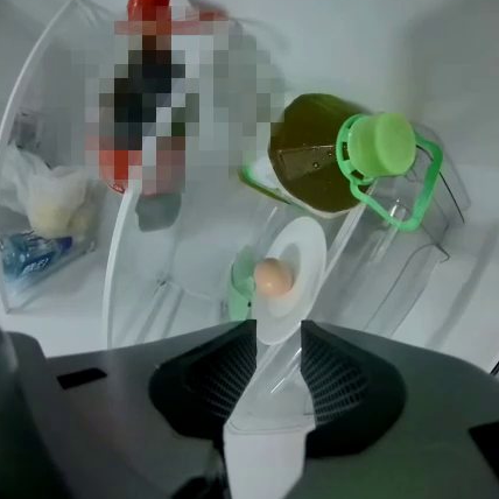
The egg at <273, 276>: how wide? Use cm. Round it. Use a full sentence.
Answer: The egg at <273, 276> is approximately 4 centimeters in width.
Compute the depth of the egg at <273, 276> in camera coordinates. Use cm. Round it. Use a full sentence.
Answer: From the lens, the egg at <273, 276> is about 18 centimeters away.
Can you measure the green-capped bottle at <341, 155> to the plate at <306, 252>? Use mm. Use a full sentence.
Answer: The 3D distance between the green-capped bottle at <341, 155> and the plate at <306, 252> comes to 114 millimeters.
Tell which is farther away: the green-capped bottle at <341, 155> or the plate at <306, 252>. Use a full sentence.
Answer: Of the green-capped bottle at <341, 155> and the plate at <306, 252>, the one farther from the camera is the plate.
